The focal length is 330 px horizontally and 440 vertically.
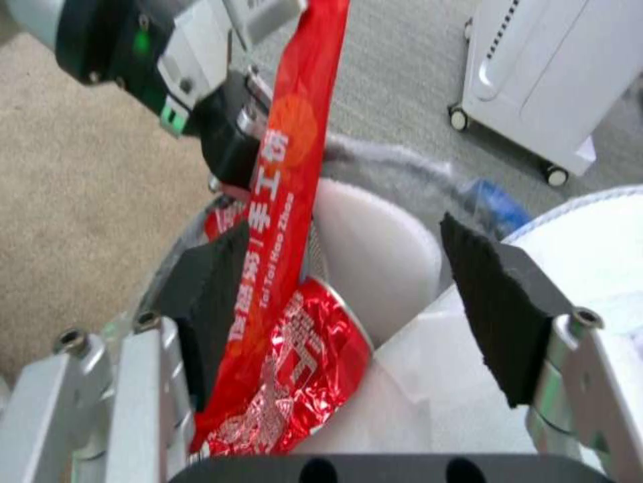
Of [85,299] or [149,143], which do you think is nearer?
[85,299]

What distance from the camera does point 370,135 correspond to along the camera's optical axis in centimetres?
80.1

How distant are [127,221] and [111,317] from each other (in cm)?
13.2

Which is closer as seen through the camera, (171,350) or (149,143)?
(171,350)

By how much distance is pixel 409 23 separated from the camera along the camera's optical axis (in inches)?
45.83

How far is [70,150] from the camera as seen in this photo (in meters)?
0.58

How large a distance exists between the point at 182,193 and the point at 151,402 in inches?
22.55

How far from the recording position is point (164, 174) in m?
0.60

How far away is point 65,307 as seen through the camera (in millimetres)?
455

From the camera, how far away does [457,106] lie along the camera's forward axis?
893mm

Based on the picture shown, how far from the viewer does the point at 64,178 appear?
54.9 cm

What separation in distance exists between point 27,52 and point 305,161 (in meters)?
0.81

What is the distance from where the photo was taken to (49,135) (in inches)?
23.02

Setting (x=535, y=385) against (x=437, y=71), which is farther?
(x=437, y=71)

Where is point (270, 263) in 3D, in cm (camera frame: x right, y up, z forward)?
(-2.8, -1.0, 18.5)

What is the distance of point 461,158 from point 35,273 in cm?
88.1

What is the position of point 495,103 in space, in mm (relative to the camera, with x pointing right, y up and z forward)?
(437, 258, 813)

